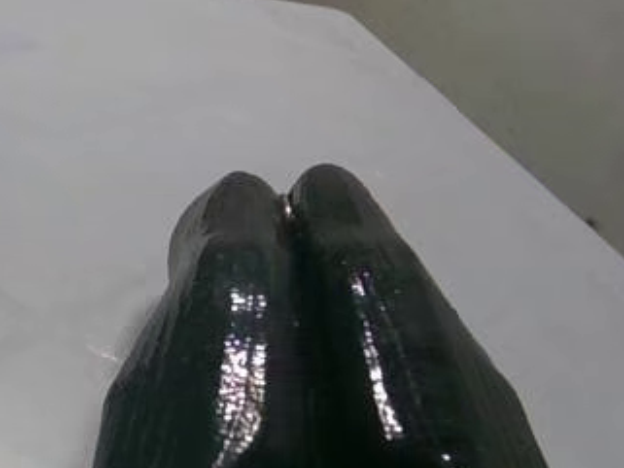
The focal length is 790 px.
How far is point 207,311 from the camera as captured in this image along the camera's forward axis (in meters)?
0.067

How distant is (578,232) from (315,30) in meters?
0.360

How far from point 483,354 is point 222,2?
719 millimetres

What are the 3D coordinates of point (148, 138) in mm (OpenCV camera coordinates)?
(-90, -52, 424)

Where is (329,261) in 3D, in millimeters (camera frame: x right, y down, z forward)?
(1, 2, 76)

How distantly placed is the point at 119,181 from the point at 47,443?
0.561 ft

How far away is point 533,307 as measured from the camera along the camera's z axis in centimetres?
37.5

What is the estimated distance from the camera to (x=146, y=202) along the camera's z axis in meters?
0.363

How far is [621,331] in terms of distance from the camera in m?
0.376

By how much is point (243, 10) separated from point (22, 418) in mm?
574

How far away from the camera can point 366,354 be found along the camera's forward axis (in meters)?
0.068

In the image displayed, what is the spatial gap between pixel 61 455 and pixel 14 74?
0.297 metres

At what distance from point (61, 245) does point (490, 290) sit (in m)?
0.195

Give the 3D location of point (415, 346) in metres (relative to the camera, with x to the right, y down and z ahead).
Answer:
(0.008, 0.009, 0.069)

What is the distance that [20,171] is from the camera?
35.7 centimetres

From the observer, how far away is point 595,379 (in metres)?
0.336

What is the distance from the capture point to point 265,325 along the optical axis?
0.221ft

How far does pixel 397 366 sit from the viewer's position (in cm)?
6.7
